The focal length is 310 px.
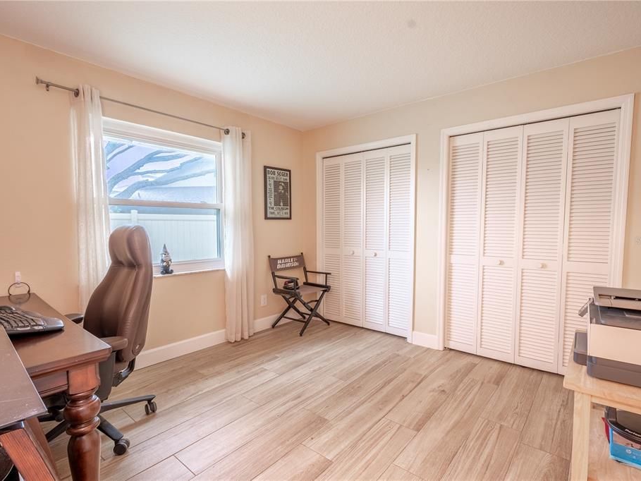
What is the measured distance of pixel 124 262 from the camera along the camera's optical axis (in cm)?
190

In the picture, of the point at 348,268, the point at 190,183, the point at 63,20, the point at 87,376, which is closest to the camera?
the point at 87,376

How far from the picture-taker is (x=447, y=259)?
122 inches

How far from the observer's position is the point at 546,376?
256 centimetres

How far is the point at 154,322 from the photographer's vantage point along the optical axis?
2.76 metres

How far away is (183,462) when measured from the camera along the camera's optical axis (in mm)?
1637

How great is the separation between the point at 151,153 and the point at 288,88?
1.37 meters

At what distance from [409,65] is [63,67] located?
8.35ft

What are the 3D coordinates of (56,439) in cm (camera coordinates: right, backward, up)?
(-154, -180, -116)

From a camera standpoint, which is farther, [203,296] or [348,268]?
[348,268]

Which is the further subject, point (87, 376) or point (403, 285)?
point (403, 285)

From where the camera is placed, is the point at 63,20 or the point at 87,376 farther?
the point at 63,20

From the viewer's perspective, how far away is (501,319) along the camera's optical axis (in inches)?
112

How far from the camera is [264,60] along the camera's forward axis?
2326 mm

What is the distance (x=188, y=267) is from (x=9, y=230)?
1.31m

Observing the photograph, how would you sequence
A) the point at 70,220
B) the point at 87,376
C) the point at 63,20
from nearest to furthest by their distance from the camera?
the point at 87,376
the point at 63,20
the point at 70,220

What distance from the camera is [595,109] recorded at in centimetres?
235

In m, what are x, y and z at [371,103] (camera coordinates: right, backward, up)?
(0.51, -3.22, 1.40)

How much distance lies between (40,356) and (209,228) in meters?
2.27

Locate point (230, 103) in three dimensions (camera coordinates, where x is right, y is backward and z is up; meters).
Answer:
(-0.92, -3.17, 1.39)

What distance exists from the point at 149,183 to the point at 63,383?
208 cm

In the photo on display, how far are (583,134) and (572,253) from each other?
0.91 metres

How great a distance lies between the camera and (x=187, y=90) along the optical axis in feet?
9.38
